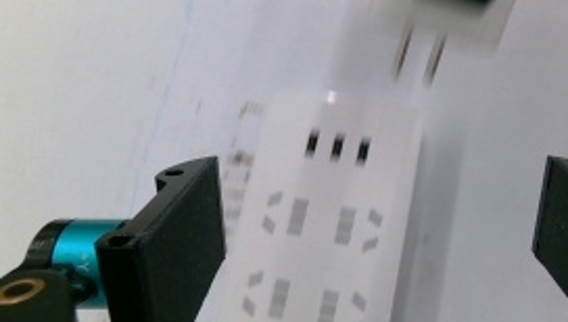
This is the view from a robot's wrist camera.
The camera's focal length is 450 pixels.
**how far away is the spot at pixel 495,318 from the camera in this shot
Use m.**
The depth is 0.221 meters.

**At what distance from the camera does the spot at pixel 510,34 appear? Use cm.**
Maybe 27.4 centimeters.

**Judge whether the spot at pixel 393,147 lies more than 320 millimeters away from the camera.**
Nope.

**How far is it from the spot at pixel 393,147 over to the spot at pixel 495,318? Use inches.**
About 4.1 inches apart.

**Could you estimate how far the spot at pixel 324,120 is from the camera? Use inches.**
I'd estimate 9.9 inches.

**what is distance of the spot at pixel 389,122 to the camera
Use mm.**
Somewhere near 242 millimeters.

